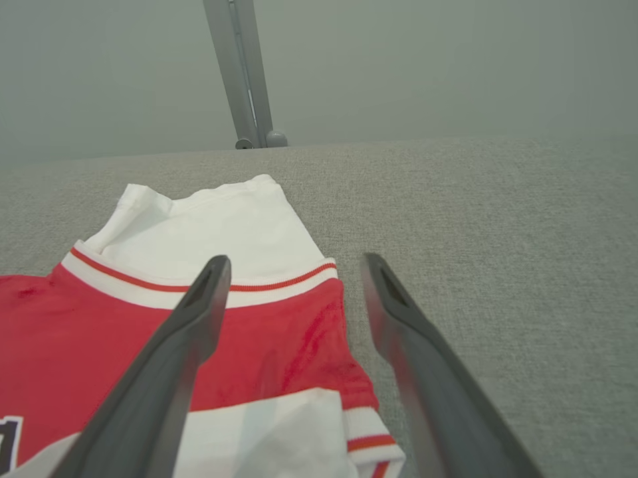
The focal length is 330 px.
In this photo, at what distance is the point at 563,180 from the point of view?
0.240 meters

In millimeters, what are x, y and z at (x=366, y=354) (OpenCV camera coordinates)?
(20, 51, 146)

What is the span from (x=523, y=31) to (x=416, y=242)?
0.444m

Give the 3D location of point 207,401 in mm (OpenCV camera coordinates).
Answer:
(-46, 67, 130)

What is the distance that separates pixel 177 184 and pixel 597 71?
1.882ft

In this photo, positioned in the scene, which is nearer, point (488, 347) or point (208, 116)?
point (488, 347)

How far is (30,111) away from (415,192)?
2.368ft

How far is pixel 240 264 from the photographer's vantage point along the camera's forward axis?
184mm

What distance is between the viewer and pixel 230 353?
144 mm

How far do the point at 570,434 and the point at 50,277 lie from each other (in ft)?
0.860

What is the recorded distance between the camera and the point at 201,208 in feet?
0.714

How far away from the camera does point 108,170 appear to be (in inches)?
11.23

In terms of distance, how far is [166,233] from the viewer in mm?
202

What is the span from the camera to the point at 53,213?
9.35 inches

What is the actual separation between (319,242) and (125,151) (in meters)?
0.591

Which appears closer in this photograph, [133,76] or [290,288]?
[290,288]

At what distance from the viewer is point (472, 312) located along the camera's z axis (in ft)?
0.527

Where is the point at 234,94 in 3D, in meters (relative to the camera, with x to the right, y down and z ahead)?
(-0.146, -0.249, 0.548)

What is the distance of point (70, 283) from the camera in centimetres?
17.2

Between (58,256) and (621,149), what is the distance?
42.5 cm

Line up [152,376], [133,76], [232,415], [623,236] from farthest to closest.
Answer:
[133,76], [623,236], [232,415], [152,376]

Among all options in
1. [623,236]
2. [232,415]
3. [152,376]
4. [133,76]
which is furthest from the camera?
[133,76]

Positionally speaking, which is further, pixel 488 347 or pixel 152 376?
pixel 488 347
